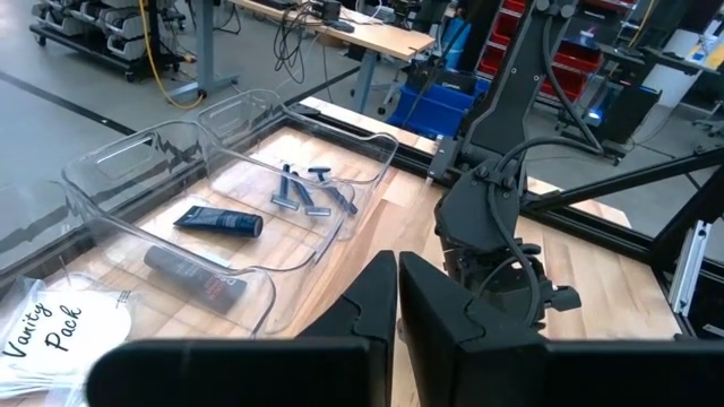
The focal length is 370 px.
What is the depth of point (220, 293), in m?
0.38
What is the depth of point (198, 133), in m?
0.48
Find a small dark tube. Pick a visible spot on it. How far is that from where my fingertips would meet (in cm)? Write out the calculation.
Where the fingertips would meet: at (398, 270), depth ≈ 11.0 cm
Small dark tube: at (240, 224), depth ≈ 44.5 cm
Ahead = object depth - fingertip depth = 44.5 - 11.0 = 33.5 cm
Right of the fingertips ≈ -16.2 cm
Down from the fingertips ≈ 0.2 cm
Total distance = √(ahead² + right² + down²) = √(33.5² + (-16.2)² + 0.2²) = 37.2 cm
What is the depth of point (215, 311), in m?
0.37
